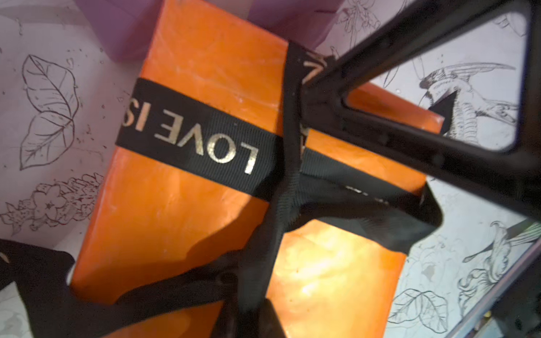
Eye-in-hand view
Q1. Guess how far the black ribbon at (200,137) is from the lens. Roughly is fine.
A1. Roughly 9cm from the viewpoint.

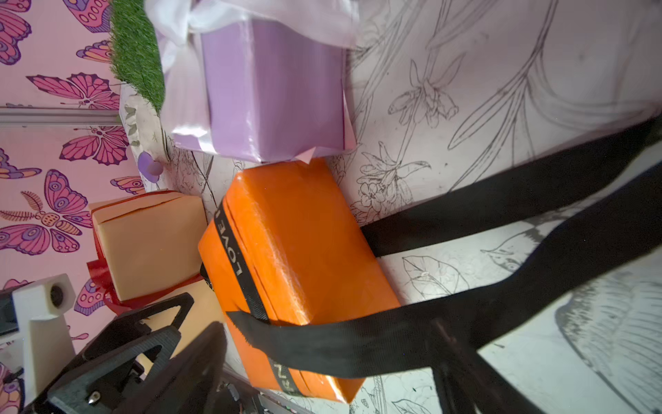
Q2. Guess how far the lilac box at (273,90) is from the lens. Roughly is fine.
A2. Roughly 12cm from the viewpoint.

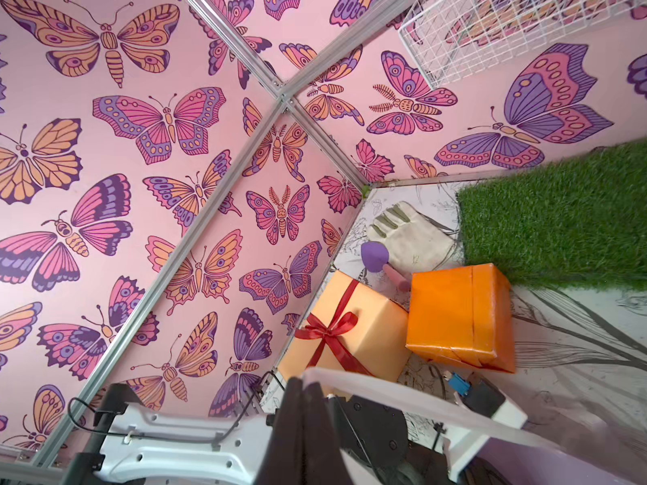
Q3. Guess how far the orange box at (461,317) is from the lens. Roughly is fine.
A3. Roughly 44cm from the viewpoint.

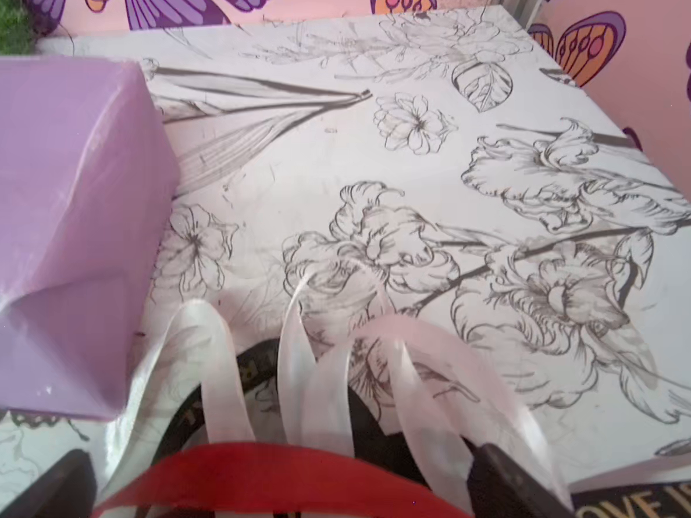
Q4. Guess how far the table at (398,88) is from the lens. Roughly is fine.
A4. Roughly 31cm from the viewpoint.

